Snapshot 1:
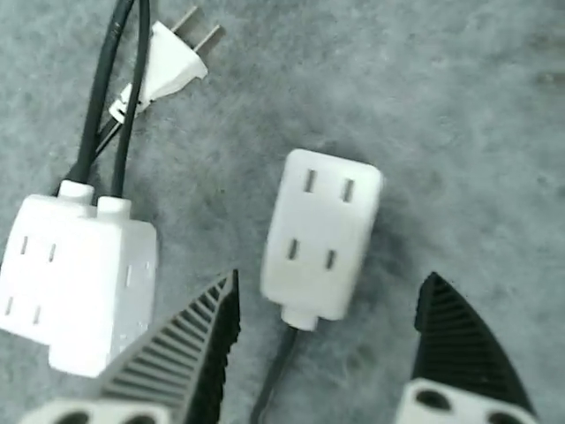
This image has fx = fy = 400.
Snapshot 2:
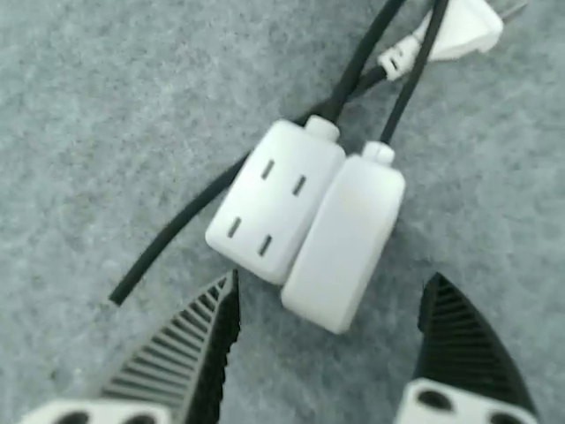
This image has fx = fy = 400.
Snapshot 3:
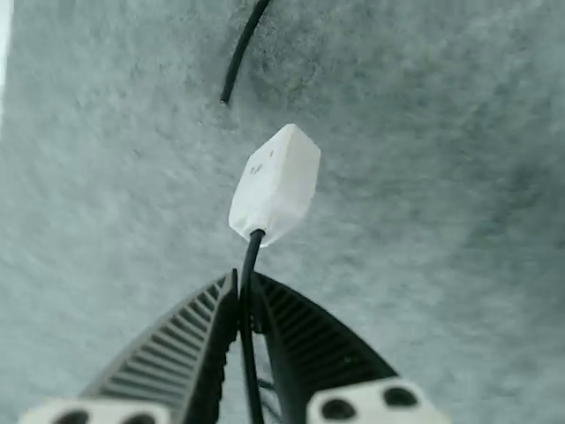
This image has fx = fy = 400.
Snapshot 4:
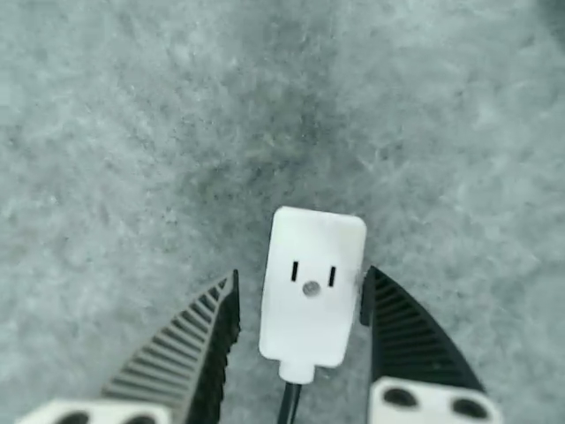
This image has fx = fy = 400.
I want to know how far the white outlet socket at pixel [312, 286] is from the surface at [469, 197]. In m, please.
0.058 m.
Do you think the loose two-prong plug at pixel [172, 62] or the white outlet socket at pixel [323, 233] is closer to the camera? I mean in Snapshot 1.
The white outlet socket.
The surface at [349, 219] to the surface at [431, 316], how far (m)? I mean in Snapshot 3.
0.074 m.
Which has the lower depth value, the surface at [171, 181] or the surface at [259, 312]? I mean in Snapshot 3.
The surface at [259, 312].
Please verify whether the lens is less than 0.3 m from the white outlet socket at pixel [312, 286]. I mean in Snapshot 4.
Yes.
